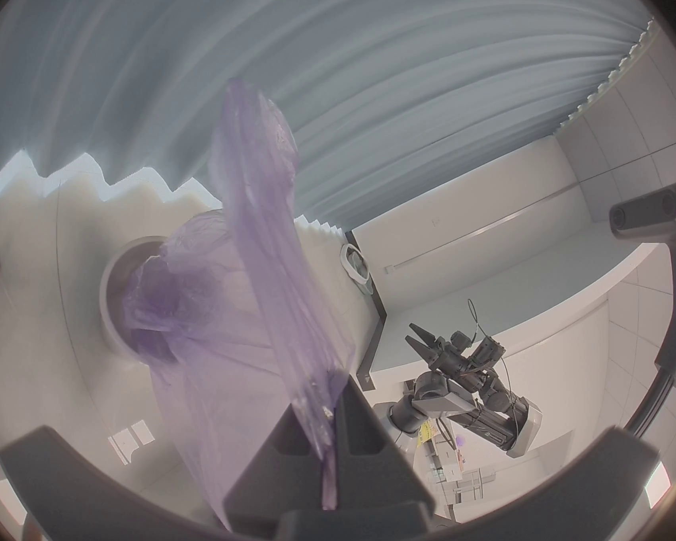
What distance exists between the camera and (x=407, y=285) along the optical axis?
218.4 cm

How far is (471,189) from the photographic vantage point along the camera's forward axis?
5.975 feet

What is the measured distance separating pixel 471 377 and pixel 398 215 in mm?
1944

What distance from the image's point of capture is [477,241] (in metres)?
1.889

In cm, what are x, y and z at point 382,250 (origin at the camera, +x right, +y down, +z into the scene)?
(47.8, -20.9, 221.4)

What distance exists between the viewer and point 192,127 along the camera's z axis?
0.422 meters

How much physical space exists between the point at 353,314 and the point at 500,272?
1601 millimetres

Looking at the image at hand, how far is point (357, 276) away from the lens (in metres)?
1.862

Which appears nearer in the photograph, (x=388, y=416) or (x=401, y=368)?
(x=388, y=416)

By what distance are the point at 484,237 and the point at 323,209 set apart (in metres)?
1.673

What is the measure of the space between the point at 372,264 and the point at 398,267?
0.291 m

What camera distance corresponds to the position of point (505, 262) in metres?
1.802

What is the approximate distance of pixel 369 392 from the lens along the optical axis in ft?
4.277

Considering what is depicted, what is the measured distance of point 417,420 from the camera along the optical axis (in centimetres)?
39.7

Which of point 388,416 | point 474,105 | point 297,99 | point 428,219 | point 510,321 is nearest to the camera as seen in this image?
point 388,416

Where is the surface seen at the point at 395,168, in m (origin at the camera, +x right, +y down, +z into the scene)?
(0.353, -0.610, 1.149)

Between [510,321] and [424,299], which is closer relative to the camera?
[510,321]

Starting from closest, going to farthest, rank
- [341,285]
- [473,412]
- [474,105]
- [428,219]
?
[473,412]
[474,105]
[341,285]
[428,219]

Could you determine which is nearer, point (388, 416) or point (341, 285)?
point (388, 416)

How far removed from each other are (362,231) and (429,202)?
773mm

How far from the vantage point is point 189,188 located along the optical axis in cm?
64.8

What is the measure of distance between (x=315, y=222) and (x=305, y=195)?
54.6 centimetres

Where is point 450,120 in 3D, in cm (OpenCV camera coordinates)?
(57.0, -73.5, 80.8)
